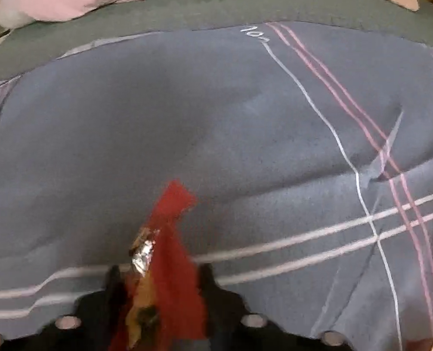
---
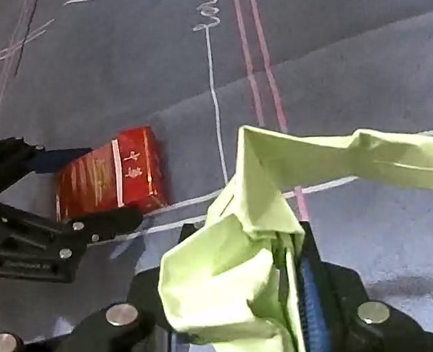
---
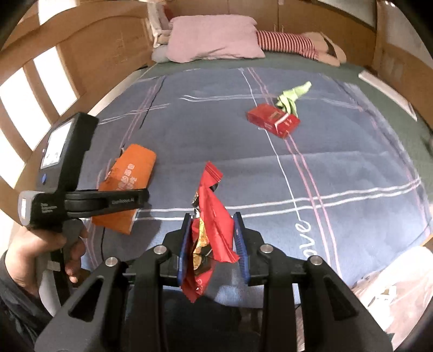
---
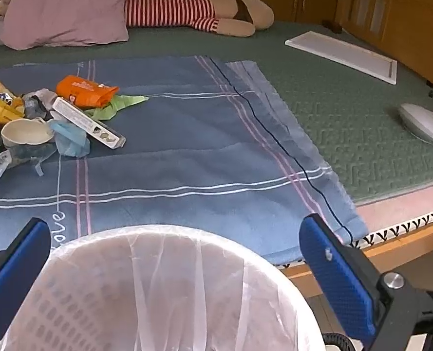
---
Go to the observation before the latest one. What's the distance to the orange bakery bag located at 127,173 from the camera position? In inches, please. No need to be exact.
about 9 inches
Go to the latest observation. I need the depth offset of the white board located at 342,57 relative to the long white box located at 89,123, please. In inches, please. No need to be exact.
about 26 inches
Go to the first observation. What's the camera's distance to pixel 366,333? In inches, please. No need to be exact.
about 4 inches
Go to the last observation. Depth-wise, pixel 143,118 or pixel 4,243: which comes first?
pixel 4,243
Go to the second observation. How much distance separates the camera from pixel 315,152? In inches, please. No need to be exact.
about 5 inches
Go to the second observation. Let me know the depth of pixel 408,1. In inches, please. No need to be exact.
about 10 inches
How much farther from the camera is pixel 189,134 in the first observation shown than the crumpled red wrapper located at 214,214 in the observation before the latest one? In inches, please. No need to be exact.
3 inches
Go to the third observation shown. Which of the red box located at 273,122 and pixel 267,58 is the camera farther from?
pixel 267,58
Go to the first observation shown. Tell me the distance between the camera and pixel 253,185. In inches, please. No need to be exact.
about 6 inches
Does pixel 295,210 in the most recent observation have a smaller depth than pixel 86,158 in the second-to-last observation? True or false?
false
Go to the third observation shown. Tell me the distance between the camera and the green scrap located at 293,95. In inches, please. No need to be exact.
about 12 inches
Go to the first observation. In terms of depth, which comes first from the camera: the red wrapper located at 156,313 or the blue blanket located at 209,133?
the red wrapper
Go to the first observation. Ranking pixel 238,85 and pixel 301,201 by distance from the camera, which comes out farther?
pixel 238,85
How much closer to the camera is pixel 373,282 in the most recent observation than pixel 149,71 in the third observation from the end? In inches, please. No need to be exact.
11 inches
